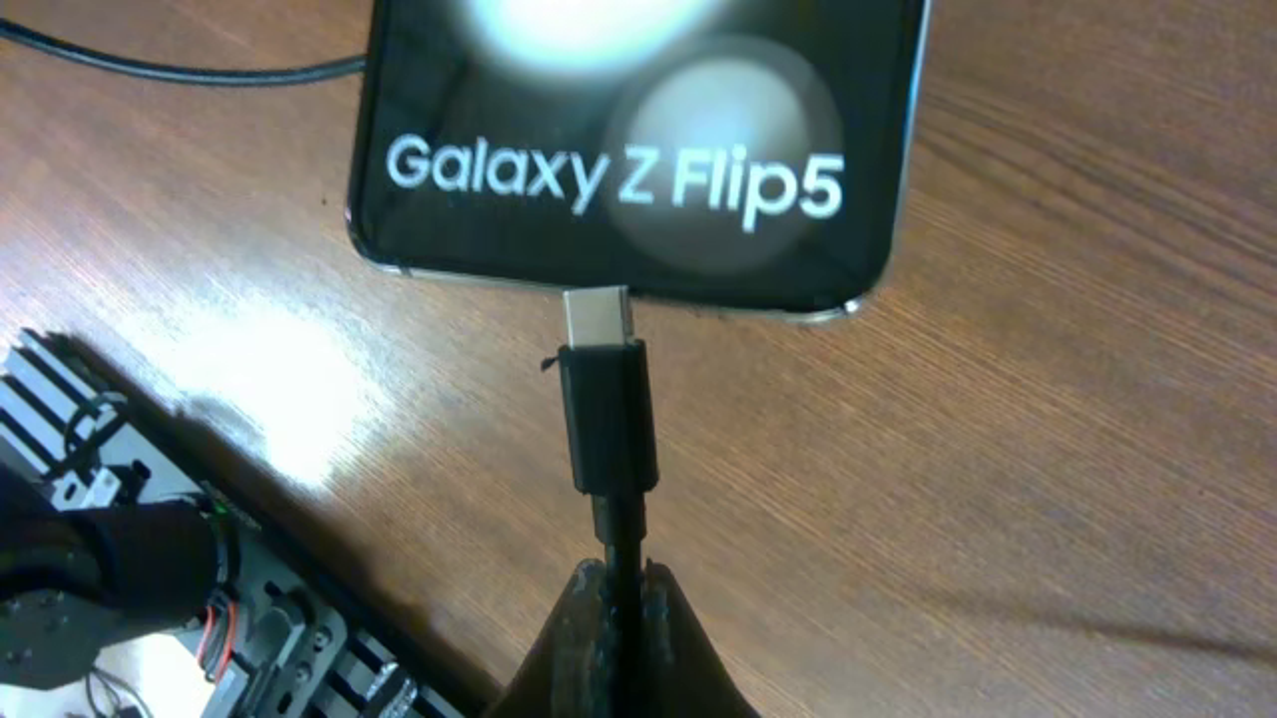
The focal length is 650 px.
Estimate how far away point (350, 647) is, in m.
0.314
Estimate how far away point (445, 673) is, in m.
0.321
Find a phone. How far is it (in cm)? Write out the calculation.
Location: (649, 146)
Edge pixels: (361, 102), (904, 163)
Apparent span = √((904 - 361)² + (163 - 102)²) = 546 px
Real span ≈ 7.2 cm
Depth = focal length · real span / apparent span = 650 · 7.2 / 546 = 8.6 cm
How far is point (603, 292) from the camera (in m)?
0.083
